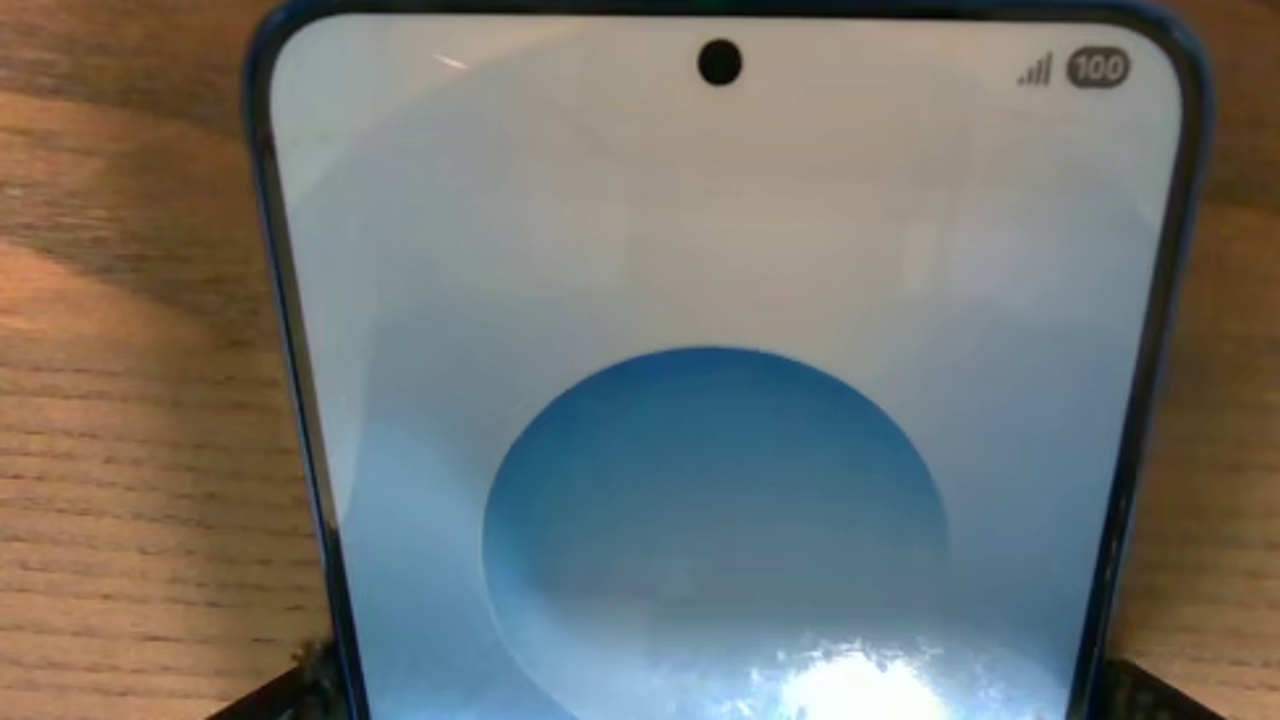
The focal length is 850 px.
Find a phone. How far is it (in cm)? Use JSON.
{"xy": [726, 244], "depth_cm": 6.9}
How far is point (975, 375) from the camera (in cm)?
7.3
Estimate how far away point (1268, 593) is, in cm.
9.1
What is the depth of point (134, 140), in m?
0.074
